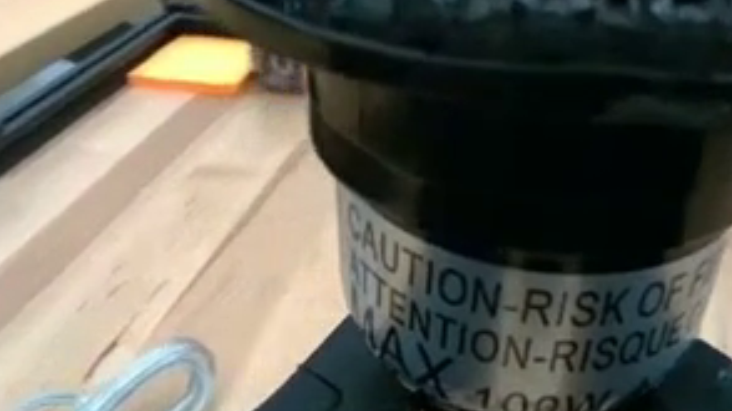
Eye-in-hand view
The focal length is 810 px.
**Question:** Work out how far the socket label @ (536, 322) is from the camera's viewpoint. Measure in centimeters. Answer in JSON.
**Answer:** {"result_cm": 6.4}

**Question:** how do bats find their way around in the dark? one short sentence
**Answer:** most bats use echolocation, making sounds and listening for the echoes.

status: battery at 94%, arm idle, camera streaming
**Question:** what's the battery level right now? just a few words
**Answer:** it's at 94%

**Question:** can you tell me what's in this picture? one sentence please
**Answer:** a close-up of a black round fixture with a silver caution label, on a light wooden surface with an orange pad behind it and a loop of clear cord in the corner.

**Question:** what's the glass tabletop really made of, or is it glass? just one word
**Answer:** wood

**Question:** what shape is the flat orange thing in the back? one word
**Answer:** square

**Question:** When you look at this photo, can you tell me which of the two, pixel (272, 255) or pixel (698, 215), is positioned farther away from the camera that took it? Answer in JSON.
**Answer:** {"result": "pixel (272, 255)"}

